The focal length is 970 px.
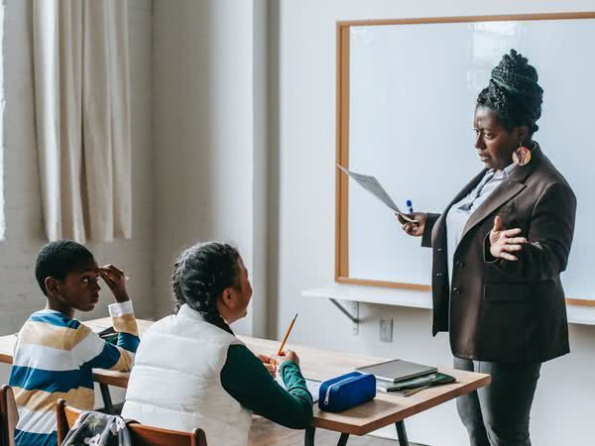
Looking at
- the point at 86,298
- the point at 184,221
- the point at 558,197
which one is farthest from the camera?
the point at 184,221

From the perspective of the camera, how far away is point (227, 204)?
4782mm

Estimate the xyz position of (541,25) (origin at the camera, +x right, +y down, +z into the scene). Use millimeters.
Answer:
(975, -789, 3877)

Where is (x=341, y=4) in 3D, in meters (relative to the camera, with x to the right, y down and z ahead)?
(0.20, -0.99, 4.42)

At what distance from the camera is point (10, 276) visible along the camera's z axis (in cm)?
433

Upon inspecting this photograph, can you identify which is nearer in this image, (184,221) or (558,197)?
(558,197)

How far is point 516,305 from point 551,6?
126cm

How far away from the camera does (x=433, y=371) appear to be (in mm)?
2781

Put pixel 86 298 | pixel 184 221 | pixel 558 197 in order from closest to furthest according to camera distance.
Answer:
1. pixel 86 298
2. pixel 558 197
3. pixel 184 221

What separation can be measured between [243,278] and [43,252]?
0.76 metres

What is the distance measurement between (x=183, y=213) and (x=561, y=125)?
6.54 feet

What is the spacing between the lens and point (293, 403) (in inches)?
90.4

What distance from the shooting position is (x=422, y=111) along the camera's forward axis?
13.7ft

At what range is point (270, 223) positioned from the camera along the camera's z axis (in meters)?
4.76

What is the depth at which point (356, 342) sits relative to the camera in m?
4.50

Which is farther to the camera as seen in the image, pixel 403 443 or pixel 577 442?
pixel 577 442

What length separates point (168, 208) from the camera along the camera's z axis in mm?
5012

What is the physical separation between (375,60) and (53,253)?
199 centimetres

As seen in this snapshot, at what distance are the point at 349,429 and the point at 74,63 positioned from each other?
2.64 meters

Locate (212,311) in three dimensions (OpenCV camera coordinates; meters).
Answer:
(-0.20, 0.21, 2.33)

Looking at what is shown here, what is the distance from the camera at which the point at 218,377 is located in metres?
2.22

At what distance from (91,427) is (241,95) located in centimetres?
278

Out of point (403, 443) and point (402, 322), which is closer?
point (403, 443)
